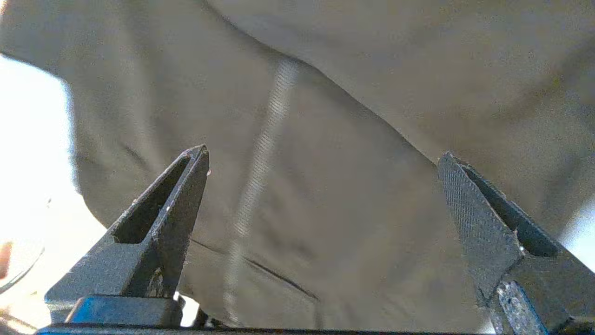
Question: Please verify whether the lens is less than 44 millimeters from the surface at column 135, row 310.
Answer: no

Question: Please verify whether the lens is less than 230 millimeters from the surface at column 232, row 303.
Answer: no

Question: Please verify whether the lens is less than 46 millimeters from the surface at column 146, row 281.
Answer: no

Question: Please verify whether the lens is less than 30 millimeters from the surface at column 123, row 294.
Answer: no

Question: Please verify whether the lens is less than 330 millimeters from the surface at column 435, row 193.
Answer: yes

